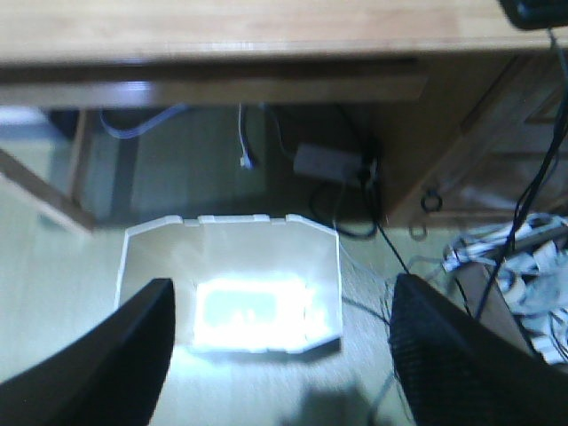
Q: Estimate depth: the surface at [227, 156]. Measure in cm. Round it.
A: 122
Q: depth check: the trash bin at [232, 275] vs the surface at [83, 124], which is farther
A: surface at [83, 124]
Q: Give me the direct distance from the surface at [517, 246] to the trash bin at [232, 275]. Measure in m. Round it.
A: 0.68
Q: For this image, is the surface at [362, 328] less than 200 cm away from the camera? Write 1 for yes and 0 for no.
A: 1
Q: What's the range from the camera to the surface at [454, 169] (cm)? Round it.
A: 77
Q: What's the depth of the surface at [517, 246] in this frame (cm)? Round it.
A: 105
